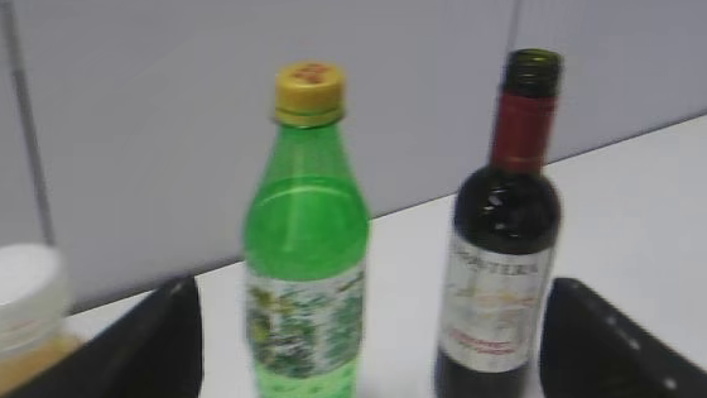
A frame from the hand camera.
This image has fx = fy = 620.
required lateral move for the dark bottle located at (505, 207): right
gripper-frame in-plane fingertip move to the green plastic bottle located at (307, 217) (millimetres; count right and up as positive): [-25, -41]
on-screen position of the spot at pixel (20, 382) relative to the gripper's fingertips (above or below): below
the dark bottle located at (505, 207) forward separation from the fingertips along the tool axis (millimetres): 185
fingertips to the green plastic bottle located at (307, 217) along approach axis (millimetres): 132
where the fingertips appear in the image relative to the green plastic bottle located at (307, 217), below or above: below
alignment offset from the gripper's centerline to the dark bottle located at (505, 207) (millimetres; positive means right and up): [71, -61]
